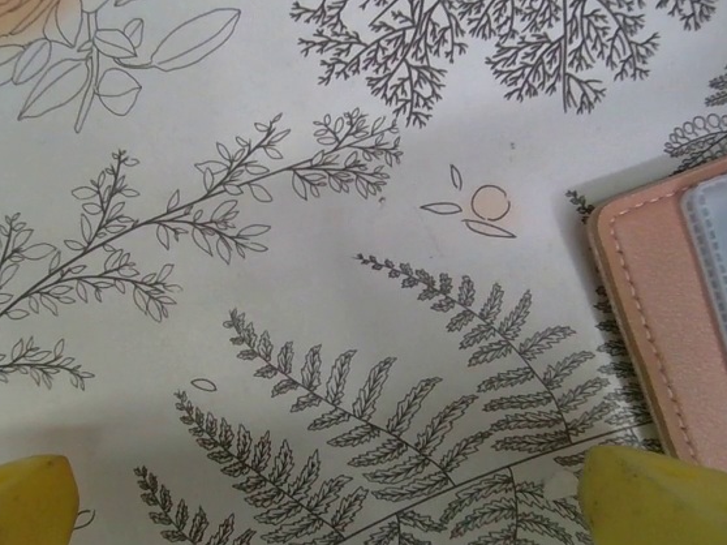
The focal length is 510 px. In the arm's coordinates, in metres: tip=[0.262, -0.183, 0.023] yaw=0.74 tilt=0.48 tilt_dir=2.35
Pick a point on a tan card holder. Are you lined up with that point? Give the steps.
Tan card holder: at (646, 256)
Where the gripper would land: (327, 461)
Error right in the image ≈ 0.061 m
Error up in the image ≈ 0.039 m
Image right, in the arm's axes = (cos(yaw), sin(yaw)) = (cos(0.74), sin(0.74)) = (0.738, 0.674)
Image up, in the arm's axes = (-sin(yaw), cos(yaw)) = (-0.674, 0.738)
Move = error right × image right + error up × image up = 0.061 × (0.738, 0.674) + 0.039 × (-0.674, 0.738) = (0.019, 0.070) m
New position = tip + move = (0.262, -0.183) + (0.019, 0.070) = (0.281, -0.113) m
Distance to move = √(0.019² + 0.070²) = 0.073 m
Lined up (within 0.02 m)? 0.073 ≥ 0.02, so no
